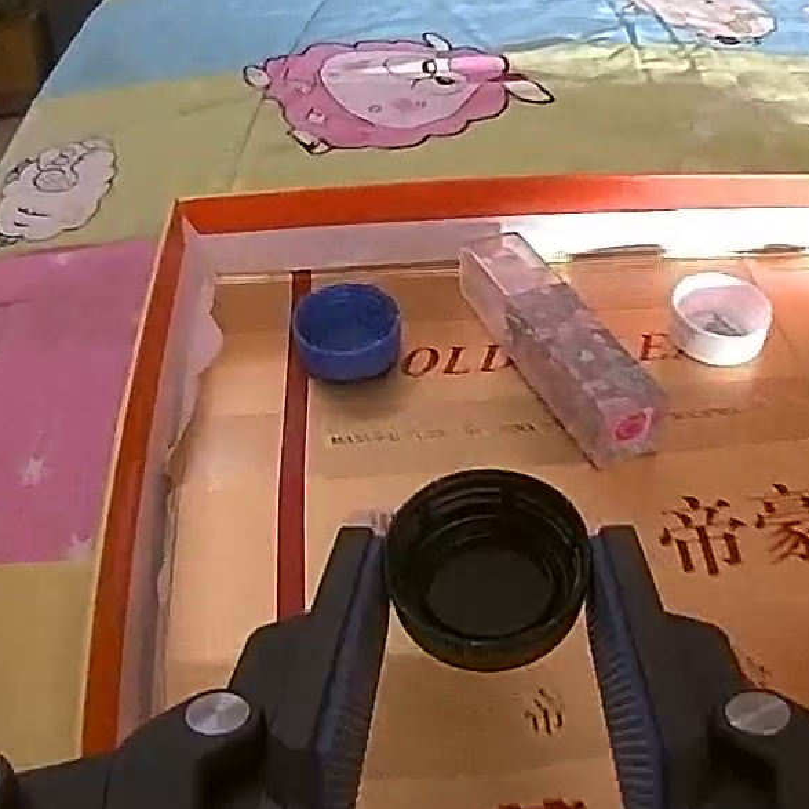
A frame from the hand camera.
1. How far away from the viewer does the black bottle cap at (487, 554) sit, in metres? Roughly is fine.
The depth of the black bottle cap at (487, 554) is 0.12 m.
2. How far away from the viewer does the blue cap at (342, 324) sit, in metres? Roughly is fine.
The depth of the blue cap at (342, 324) is 0.24 m.
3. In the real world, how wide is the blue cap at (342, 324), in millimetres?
To fit around the blue cap at (342, 324), the fingers should spread 30 mm.
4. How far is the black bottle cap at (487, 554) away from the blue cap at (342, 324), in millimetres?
The Euclidean distance from the black bottle cap at (487, 554) to the blue cap at (342, 324) measures 126 mm.
